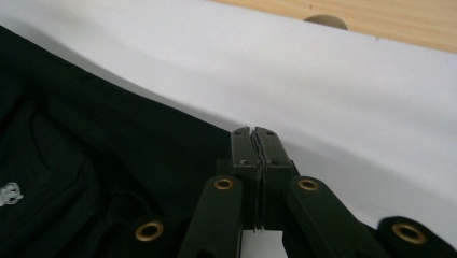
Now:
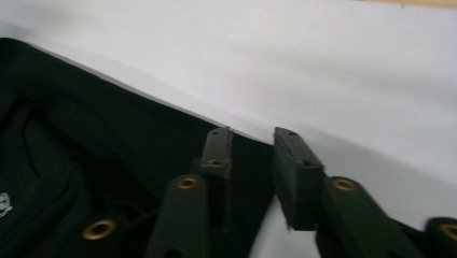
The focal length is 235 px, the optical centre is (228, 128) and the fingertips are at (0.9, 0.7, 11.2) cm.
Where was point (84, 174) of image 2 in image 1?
[95, 166]
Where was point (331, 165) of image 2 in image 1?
[314, 167]
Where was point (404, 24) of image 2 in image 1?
[377, 53]
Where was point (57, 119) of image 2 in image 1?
[60, 114]
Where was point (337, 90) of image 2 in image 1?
[321, 104]
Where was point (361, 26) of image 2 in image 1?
[343, 52]
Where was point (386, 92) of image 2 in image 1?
[360, 108]
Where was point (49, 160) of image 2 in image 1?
[58, 153]
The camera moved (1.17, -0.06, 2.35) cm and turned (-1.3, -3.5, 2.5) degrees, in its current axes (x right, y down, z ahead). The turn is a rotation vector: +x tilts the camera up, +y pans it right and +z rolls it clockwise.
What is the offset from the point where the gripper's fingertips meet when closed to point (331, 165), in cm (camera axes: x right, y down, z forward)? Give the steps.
Same point in image 1: (314, 167)
Lens distortion: small
With the camera's turn undone = (314, 167) rotated by (1.3, 3.5, -2.5) degrees = (332, 158)
Parallax in y = 158 − 165 = -7 px, too small to triangulate
Estimated depth ≈ 13.3 cm
Right of the camera = (x − centre x) × depth / focal length = (331 − 228) × 13.3 / 235 = 5.8 cm
Down from the camera = (y − centre y) × depth / focal length = (165 − 128) × 13.3 / 235 = 2.1 cm
Offset = (right, down, depth) − fingertips = (5.8, 2.1, 13.3) − (0.9, 0.7, 11.2) = (4.9, 1.4, 2.1) cm
Between the fingers? no
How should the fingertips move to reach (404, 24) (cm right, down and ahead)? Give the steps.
Same point in image 1: (377, 53)
Lens distortion: small
With the camera's turn undone = (377, 53) rotated by (1.3, 3.5, -2.5) degrees = (396, 37)
Parallax in y = 37 − 24 = 13 px
Pixels from centre = 37 − 128 = -91 px
Depth = (focal length × move down − pixels from centre × move ahead) / parallax = (235 × (-0.06) − (-91) × 2.35) / 13 = (-14.1 − (-213.85)) / 13 = 199.75 / 13 = 15.4 cm
Right of the camera ≈ 11.7 cm
Down from the camera ≈ -7.0 cm
Offset = (right, down, depth) − fingertips = (11.7, -7.0, 15.4) − (0.9, 0.7, 11.2) = (10.8, -7.7, 4.2) cm
Between the fingers? no
